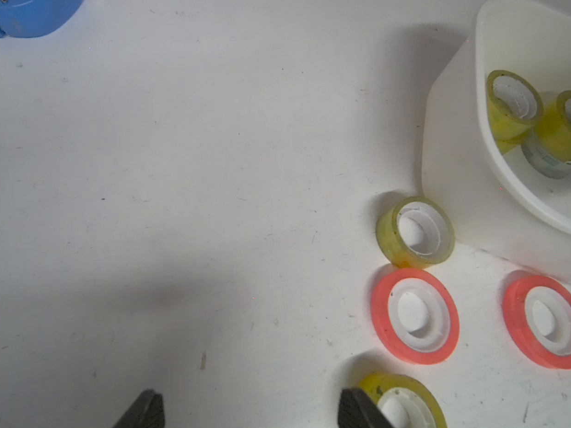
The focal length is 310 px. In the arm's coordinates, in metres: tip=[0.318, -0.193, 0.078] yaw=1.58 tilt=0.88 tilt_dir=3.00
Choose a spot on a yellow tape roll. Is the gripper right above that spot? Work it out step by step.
Yellow tape roll: pixel (407, 405)
Going straight down, the gripper lands at: (228, 386)
Gap right in the image ≈ 0.093 m
Gap up in the image ≈ -0.009 m
Image right, in the arm's axes = (cos(yaw), sin(yaw)) = (cos(1.58), sin(1.58)) = (-0.009, 1.000)
Image up, in the arm's axes = (-sin(yaw), cos(yaw)) = (-1.000, -0.009)
Move = gap right * image right + gap up * image up = 0.093 * (-0.009, 1.000) + (-0.009) * (-1.000, -0.009) = (0.008, 0.093) m
Target = tip + move = (0.318, -0.193) + (0.008, 0.093) = (0.326, -0.100) m
Length of the move = sqrt(0.008^2 + 0.093^2) = 0.093 m
Lined up (within 0.02 m)? 0.093 >= 0.02, so no
